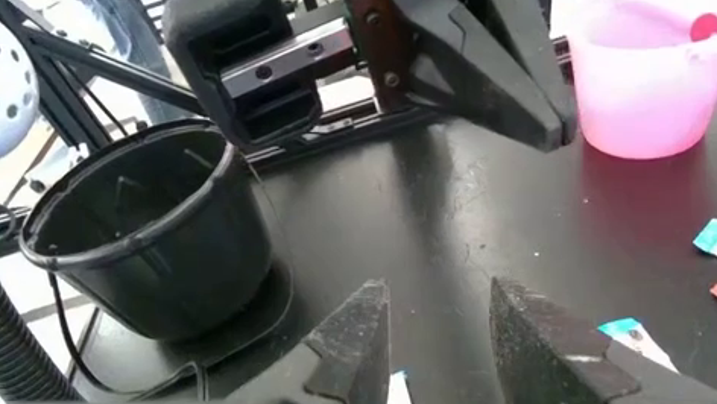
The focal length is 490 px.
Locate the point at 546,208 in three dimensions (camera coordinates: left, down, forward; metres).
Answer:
(-0.170, 0.006, 0.436)

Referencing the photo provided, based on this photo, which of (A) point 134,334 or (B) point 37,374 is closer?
(B) point 37,374

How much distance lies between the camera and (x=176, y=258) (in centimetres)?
36.6

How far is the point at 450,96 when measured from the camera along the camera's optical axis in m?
0.17

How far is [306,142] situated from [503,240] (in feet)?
0.97

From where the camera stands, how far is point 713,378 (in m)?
0.28

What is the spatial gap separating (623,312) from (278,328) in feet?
0.89

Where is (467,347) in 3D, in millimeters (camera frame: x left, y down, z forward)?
(-80, 106, 352)

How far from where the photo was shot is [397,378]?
0.34m

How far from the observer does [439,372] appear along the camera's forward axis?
342 millimetres

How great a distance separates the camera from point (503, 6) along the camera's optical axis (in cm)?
14.9

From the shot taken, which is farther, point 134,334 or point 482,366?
point 134,334

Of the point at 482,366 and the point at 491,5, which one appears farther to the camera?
the point at 482,366

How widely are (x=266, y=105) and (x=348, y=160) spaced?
399mm

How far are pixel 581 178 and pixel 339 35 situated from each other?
0.35 metres

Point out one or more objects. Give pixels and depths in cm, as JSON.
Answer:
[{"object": "pink cup", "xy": [650, 73], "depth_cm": 38.3}, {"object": "black cup", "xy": [151, 240], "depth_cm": 34.7}]

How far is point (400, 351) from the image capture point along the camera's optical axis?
1.199 feet

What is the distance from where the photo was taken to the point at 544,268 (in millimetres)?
385
